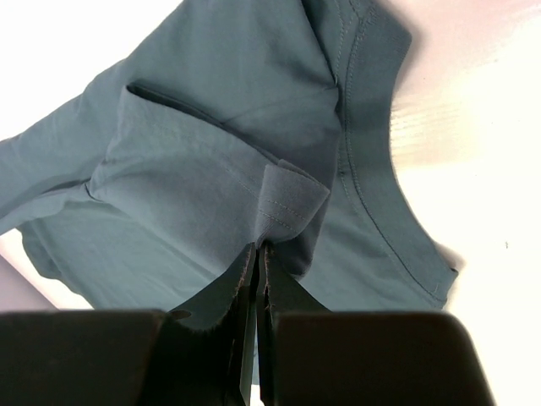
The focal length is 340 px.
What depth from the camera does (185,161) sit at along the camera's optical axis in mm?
241

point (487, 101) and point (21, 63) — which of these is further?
point (21, 63)

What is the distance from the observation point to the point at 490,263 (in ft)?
0.689

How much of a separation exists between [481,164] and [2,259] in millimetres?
926

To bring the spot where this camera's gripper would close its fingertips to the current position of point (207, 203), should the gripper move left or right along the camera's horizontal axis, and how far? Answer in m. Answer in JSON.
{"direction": "left", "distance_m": 0.041}

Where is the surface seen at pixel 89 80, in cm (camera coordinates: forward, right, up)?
(26.5, -14.6, 10.0)

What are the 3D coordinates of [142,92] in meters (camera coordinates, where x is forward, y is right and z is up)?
(0.230, -0.090, 0.078)

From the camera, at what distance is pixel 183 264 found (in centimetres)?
37.2

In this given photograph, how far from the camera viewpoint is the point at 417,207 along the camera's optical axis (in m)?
0.208

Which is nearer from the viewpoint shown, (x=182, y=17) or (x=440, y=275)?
(x=182, y=17)

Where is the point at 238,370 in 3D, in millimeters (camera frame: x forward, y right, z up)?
(62, -6, -31)

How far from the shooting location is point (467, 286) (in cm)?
22.8

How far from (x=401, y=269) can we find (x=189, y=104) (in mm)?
189

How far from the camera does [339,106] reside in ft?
0.610

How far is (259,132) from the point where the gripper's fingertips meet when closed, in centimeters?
9.0

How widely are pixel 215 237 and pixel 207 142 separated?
67 millimetres

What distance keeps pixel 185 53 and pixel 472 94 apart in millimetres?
159

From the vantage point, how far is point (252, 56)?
0.182 m

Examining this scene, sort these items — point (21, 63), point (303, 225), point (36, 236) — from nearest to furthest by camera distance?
1. point (303, 225)
2. point (21, 63)
3. point (36, 236)

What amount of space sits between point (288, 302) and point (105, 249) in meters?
0.428

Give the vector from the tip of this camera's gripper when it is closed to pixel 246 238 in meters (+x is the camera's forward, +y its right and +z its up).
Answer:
(0.079, -0.012, -0.004)

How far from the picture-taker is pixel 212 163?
234mm

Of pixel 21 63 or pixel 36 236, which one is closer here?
pixel 21 63

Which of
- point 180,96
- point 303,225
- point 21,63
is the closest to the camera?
point 303,225

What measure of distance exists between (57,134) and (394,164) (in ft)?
0.994

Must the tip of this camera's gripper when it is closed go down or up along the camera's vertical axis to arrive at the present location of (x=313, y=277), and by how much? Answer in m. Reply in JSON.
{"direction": "down", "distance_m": 0.043}

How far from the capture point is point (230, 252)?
234mm
